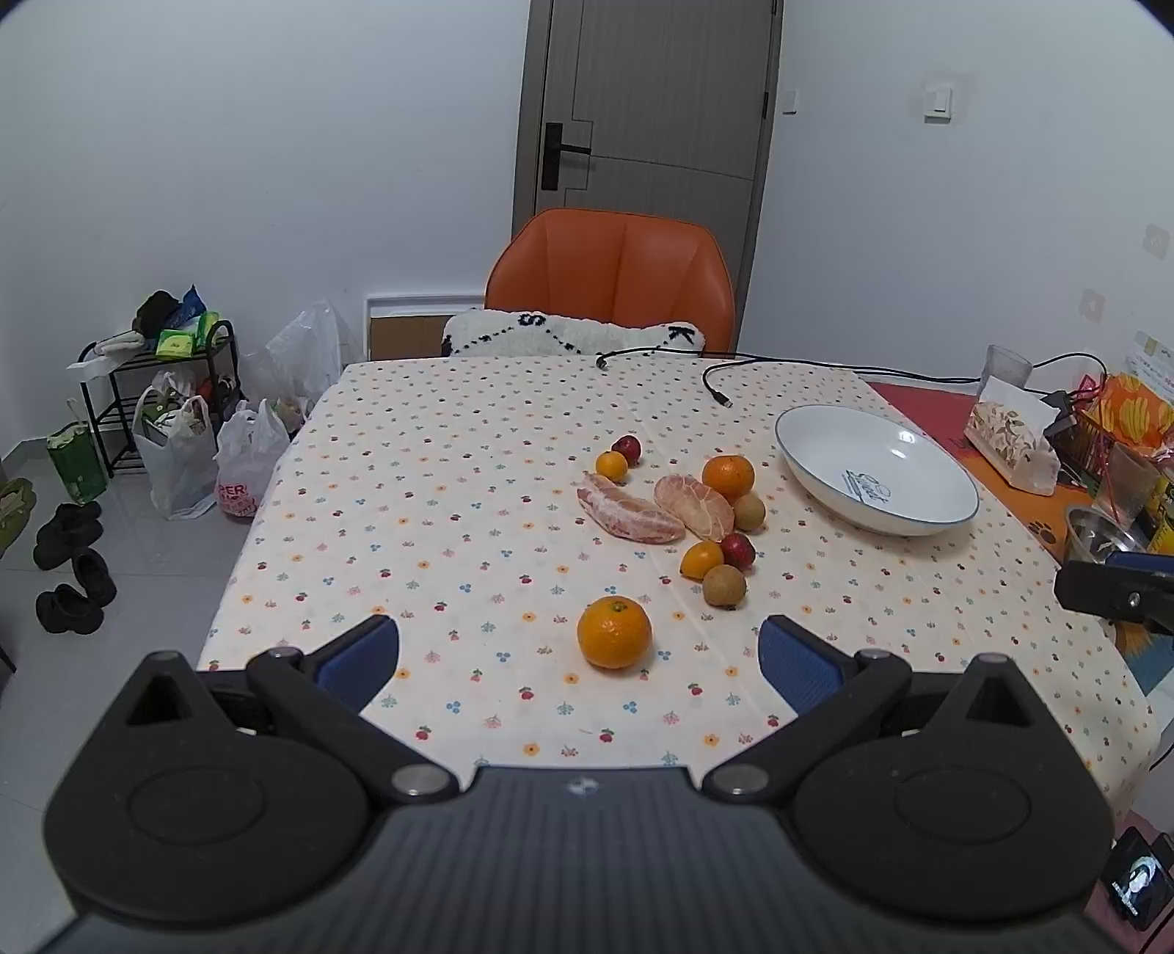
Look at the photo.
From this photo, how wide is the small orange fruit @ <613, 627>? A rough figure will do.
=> 4 centimetres
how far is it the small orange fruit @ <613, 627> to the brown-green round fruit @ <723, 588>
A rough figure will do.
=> 9 centimetres
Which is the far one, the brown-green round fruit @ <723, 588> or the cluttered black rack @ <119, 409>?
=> the cluttered black rack
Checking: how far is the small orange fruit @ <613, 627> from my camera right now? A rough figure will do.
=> 27 centimetres
